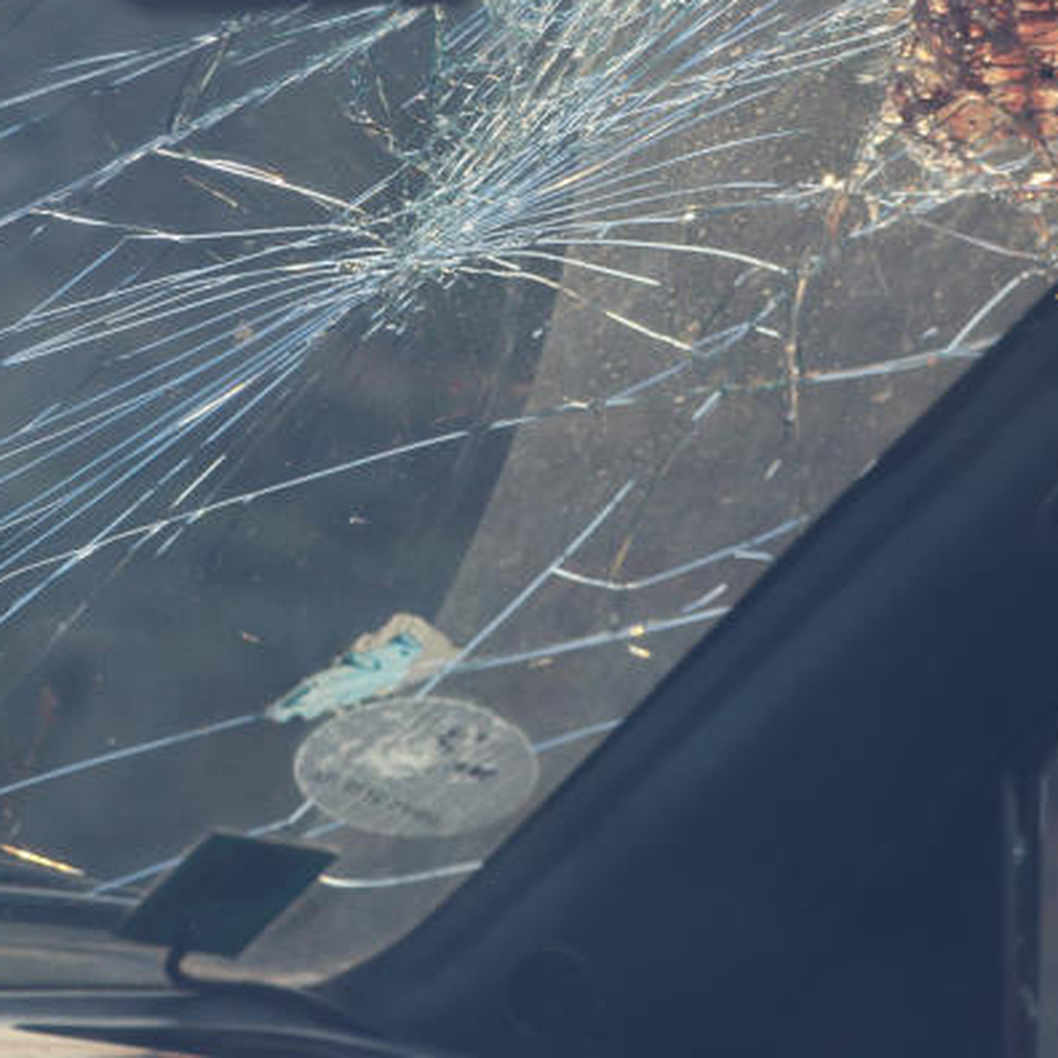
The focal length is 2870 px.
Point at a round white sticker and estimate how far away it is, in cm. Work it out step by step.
Location: (418, 768)
Edge pixels: (295, 768), (533, 768)
Span in the image = 533 - 295 = 238 px
Physical span: about 8.6 cm
Depth = focal length * physical span / span in the image = 2870 * 8.6 / 238 = 103.7 cm
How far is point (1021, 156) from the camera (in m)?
1.072
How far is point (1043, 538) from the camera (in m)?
1.155
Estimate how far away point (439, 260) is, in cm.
92.8
